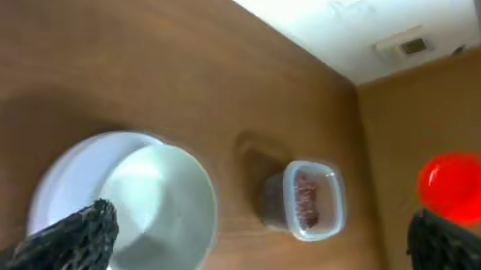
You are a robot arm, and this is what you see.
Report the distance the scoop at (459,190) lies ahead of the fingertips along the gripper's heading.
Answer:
13.6 cm
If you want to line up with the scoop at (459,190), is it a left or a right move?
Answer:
right
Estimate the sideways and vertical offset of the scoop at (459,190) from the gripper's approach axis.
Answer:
right 16.1 cm, then down 10.1 cm
